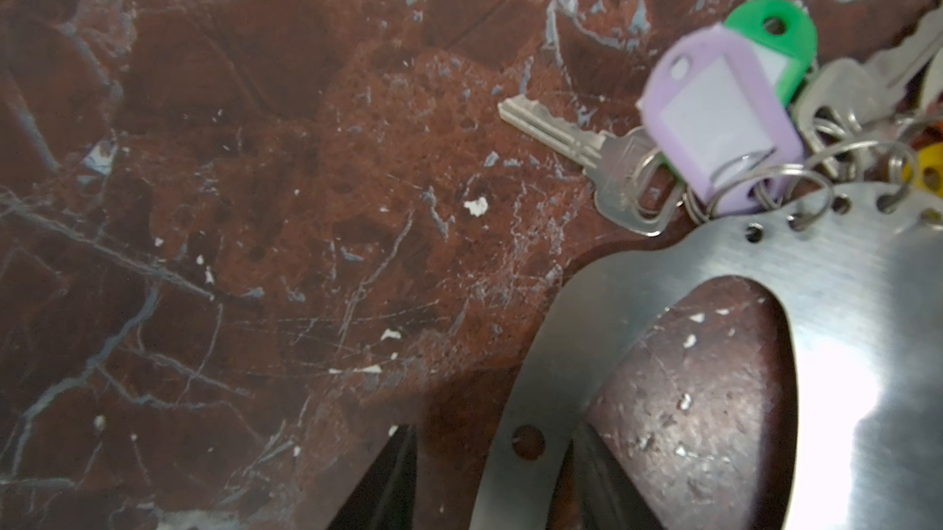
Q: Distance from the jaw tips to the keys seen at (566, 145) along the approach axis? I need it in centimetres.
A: 3.7 cm
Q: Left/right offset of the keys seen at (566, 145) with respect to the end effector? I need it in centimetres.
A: Right by 2.1 cm
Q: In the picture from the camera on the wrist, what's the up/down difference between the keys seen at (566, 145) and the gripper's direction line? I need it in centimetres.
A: Up by 6.6 cm
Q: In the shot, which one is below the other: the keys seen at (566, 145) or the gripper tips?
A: The gripper tips
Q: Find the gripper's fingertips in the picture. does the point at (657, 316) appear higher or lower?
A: Higher
